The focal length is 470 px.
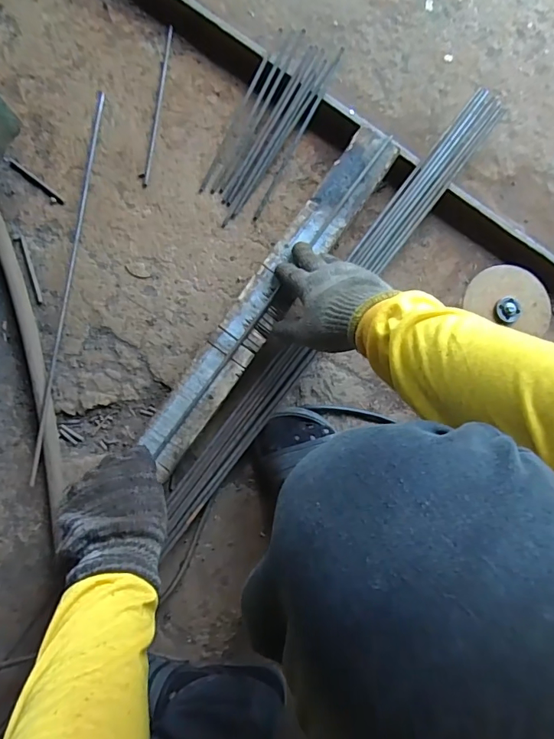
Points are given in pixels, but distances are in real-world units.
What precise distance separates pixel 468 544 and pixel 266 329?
0.431 m

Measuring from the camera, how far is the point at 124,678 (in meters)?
0.318

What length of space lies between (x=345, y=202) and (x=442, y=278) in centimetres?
16.8

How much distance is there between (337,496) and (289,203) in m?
0.520

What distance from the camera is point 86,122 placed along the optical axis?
0.617 metres

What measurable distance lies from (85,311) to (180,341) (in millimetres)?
127

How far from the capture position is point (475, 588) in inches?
5.50

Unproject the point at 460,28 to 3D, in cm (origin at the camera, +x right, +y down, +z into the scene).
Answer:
(26.7, -49.7, 67.8)

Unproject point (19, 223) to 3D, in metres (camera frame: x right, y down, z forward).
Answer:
(-0.333, -0.188, 0.601)

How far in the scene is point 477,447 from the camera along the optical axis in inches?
7.49

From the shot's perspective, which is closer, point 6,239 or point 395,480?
point 395,480

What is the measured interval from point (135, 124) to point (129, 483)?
18.55 inches

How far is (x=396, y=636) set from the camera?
0.458 ft

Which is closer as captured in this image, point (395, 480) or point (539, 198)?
point (395, 480)

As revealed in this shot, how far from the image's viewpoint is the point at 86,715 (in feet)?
0.929

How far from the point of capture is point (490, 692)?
0.134m

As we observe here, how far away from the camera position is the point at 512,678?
13.4cm

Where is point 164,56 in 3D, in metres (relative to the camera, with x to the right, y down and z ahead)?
(-0.152, -0.420, 0.626)

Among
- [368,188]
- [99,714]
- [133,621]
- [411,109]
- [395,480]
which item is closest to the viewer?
[395,480]

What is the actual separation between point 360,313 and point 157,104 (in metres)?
0.441

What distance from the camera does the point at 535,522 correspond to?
155mm

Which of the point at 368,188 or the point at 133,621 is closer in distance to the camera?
the point at 133,621

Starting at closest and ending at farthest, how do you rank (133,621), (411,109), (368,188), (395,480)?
(395,480), (133,621), (368,188), (411,109)
